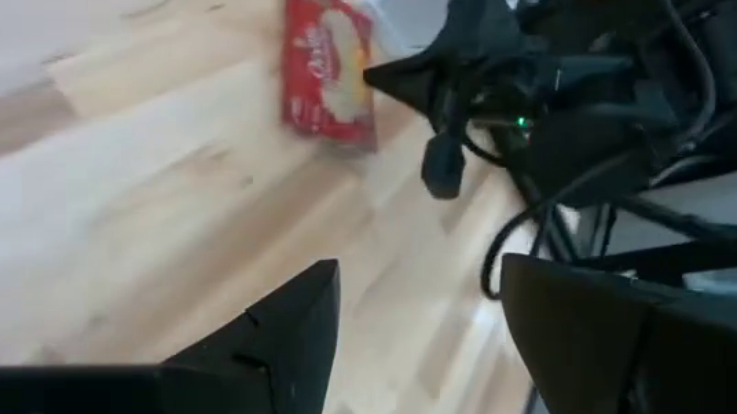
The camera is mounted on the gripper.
Input: point (161, 101) further from lens than point (263, 88)
(Y/N)
Output: N
Input: What's the additional depth of point (278, 103) compared with point (446, 189)?
Output: about 2.4 inches
Input: Could you check if point (366, 149) is closer to the camera than 9.6 inches? (Y/N)
Output: N
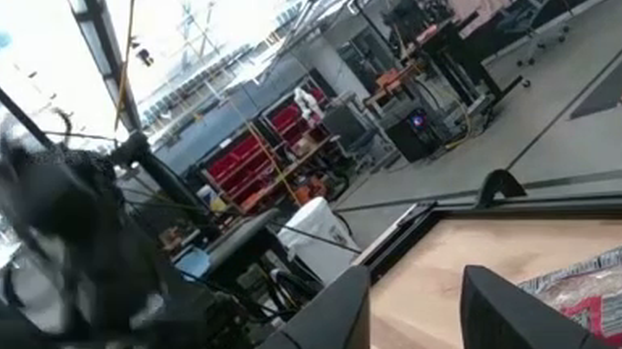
Input: point (432, 94) further from lens than point (333, 33)
(Y/N)
Output: N
Input: What's the additional depth of point (409, 104) compared with point (398, 290)?
Output: about 122.2 inches
Input: Could you check if point (277, 21) is closer to the camera than 300 inches? (Y/N)
Output: Y
